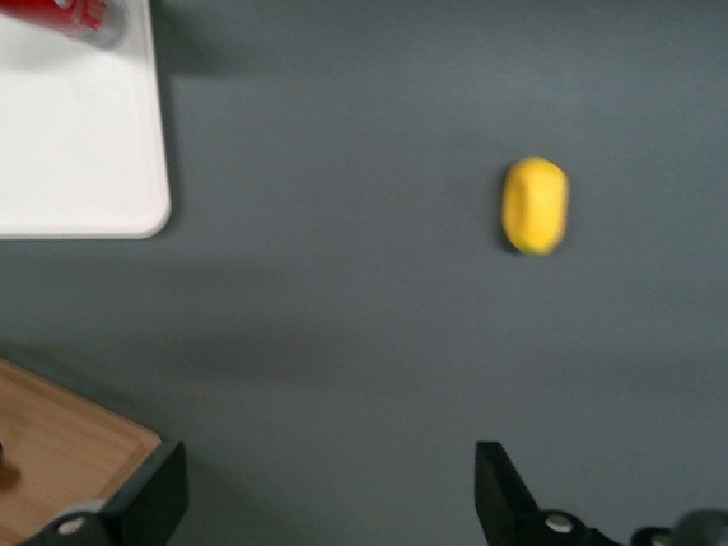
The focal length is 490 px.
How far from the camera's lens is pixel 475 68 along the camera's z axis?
0.426 metres

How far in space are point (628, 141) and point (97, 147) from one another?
47.8 centimetres

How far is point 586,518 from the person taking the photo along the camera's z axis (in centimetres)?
54.5

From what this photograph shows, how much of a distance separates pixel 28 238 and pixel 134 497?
0.455 meters

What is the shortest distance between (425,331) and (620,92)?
276mm

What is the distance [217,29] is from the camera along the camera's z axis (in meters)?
0.418

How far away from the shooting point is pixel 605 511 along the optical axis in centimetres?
54.2

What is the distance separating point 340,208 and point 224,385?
21.9 cm

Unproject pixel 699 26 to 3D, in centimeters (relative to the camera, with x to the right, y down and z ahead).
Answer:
(28.3, -20.8, 41.9)

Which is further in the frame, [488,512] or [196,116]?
[196,116]

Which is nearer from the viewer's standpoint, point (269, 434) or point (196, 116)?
point (196, 116)

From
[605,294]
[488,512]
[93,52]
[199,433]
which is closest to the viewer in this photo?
[488,512]

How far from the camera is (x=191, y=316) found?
1.586 ft

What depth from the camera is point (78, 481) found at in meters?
0.418

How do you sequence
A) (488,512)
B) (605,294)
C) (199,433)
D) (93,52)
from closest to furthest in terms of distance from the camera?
(488,512) → (93,52) → (605,294) → (199,433)

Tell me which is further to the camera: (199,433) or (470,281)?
(199,433)

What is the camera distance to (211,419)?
512 millimetres

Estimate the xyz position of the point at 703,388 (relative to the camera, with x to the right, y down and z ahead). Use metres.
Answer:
(0.350, 0.120, 0.504)

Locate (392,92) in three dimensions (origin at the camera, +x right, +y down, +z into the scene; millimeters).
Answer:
(25, -158, 431)

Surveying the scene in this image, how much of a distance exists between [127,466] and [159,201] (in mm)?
255

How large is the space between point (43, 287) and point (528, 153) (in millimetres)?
481

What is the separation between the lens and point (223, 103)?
0.433 m

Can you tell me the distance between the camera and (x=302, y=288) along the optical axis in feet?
1.562
